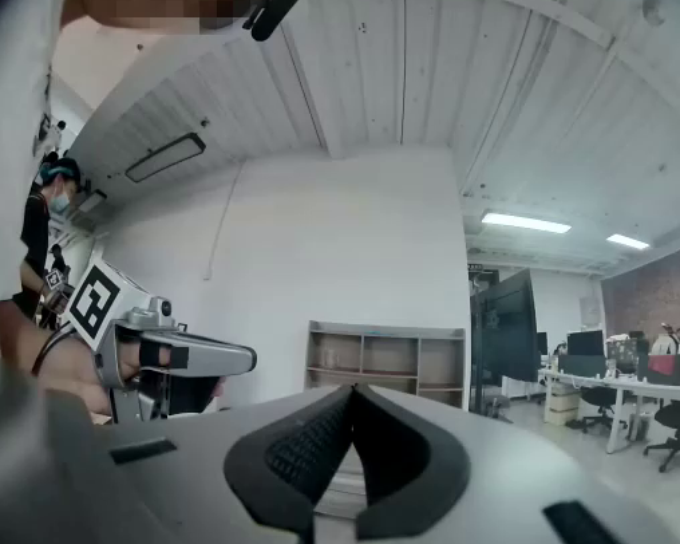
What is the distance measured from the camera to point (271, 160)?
6.122ft

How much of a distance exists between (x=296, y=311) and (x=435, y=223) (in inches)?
45.06

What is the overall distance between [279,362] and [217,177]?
6.625ft

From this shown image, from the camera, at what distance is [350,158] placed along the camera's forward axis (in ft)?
5.45

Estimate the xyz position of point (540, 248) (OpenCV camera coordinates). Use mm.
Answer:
(3454, -484, 2552)

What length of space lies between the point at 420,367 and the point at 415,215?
103.8 centimetres

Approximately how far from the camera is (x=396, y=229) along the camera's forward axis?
136.3 cm

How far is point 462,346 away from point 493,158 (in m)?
1.84

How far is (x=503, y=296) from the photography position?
3.993 feet

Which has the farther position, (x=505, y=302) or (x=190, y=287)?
(x=190, y=287)

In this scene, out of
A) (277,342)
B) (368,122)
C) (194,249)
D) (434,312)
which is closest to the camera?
(434,312)

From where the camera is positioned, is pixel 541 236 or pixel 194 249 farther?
pixel 541 236

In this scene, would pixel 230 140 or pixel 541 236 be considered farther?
pixel 541 236

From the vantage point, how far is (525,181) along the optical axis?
1.61 m

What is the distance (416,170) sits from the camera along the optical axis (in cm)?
149.9

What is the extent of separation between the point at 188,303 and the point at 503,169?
3.29 m

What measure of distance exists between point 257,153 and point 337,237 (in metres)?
1.41

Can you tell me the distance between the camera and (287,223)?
5.118 ft

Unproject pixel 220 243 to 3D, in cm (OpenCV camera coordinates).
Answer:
(-104.7, -26.0, 165.4)

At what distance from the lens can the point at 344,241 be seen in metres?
1.41

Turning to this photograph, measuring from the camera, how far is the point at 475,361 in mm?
1395

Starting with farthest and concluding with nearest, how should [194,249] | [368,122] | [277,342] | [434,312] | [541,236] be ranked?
[541,236] → [194,249] → [368,122] → [277,342] → [434,312]

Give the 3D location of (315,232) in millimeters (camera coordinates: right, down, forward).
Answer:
(-183, -291, 1481)
